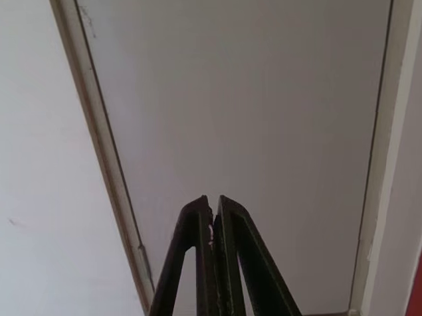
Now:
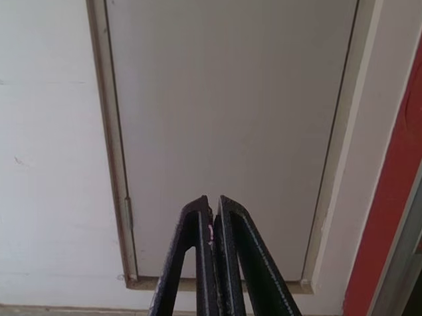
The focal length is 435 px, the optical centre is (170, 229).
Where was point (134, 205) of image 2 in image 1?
[149, 252]
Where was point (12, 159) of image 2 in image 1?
[7, 221]
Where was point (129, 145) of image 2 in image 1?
[135, 190]
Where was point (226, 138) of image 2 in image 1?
[246, 169]
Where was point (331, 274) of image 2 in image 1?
[385, 303]
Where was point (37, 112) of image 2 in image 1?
[25, 168]
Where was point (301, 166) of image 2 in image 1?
[338, 190]
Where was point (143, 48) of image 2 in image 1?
[136, 81]
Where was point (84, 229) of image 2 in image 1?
[97, 284]
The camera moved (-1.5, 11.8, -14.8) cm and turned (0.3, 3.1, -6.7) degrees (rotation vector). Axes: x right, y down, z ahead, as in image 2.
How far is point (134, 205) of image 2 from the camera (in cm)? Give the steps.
Same point in image 1: (149, 252)
Lens distortion: small
With the camera's turn undone = (149, 252) rotated by (-0.3, -3.1, 6.7) degrees = (123, 250)
Shift in y = 250 - 205 = 45 px
Pixels from centre = 250 - 229 = 21 px
Depth = (focal length × move down - pixels from centre × move ahead) / shift = (435 × 11.8 - 21 × (-14.8)) / 45 = (5133 - (-310.8)) / 45 = 5443.8 / 45 = 121.0 cm
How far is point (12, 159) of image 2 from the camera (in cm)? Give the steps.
Same point in image 1: (7, 221)
Lens distortion: small
With the camera's turn undone = (7, 221) rotated by (-0.3, -3.1, 6.7) degrees = (-18, 202)
Shift in y = 202 - 159 = 43 px
Pixels from centre = 202 - 229 = -27 px
Depth = (focal length × move down - pixels from centre × move ahead) / shift = (435 × 11.8 - (-27) × (-14.8)) / 43 = (5133 - 399.6) / 43 = 4733.4 / 43 = 110.1 cm
